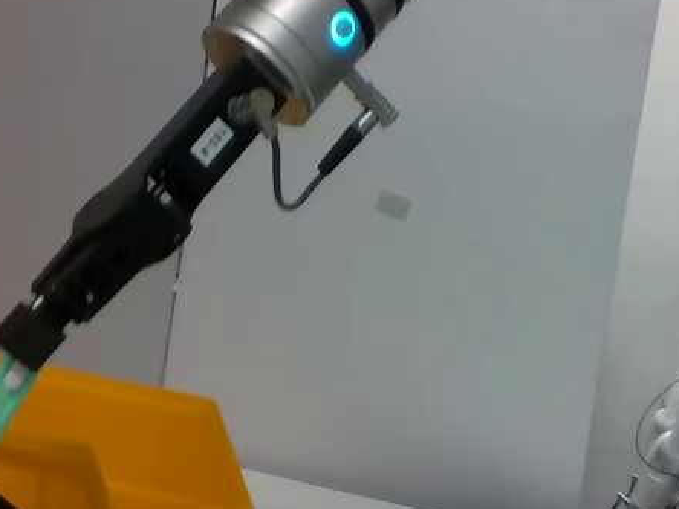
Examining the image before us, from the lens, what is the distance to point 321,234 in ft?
2.79

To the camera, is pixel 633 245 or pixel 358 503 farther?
pixel 633 245

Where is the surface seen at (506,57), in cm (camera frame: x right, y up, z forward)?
(14.6, 17.2, 81.4)

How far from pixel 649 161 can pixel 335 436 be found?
180.8 centimetres

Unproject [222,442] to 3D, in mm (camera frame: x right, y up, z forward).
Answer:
(-68, -110, 546)

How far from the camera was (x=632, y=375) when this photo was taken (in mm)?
2426

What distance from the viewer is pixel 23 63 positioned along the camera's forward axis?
0.63 metres

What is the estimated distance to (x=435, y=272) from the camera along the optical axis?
82.9 cm

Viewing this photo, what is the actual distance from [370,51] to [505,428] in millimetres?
357

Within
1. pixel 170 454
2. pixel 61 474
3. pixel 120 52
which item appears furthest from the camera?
pixel 120 52

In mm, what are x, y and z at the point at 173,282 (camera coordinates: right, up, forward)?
(-156, -26, 882)

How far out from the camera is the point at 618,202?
795mm

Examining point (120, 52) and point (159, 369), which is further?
point (159, 369)

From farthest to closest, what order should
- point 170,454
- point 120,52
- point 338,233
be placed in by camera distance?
point 338,233, point 120,52, point 170,454

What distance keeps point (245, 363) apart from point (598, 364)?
1.044 feet

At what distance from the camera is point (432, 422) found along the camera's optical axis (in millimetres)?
829

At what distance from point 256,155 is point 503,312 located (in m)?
0.27

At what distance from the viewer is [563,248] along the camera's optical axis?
80.5 centimetres

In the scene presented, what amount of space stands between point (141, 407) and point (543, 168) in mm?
422

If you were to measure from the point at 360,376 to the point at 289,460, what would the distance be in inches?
4.03

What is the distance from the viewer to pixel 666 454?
1.86m

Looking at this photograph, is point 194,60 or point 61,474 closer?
point 61,474

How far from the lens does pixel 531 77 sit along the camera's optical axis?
31.87 inches
